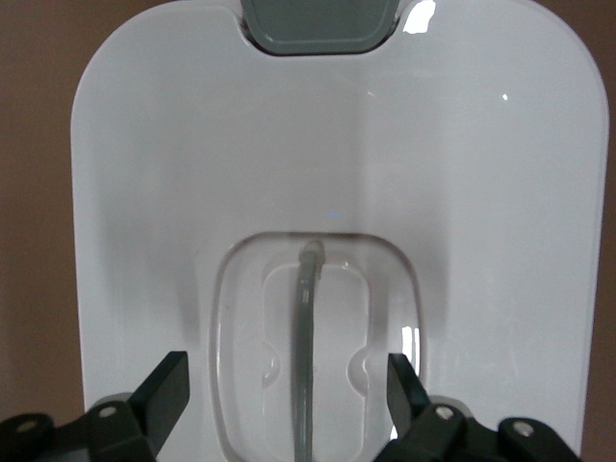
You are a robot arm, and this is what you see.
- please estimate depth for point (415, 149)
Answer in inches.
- 6.0 inches.
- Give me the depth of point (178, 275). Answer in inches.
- 6.8 inches.
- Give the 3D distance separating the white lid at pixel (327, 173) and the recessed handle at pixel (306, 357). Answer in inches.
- 3.3 inches.
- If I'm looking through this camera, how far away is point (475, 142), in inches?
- 5.9 inches.
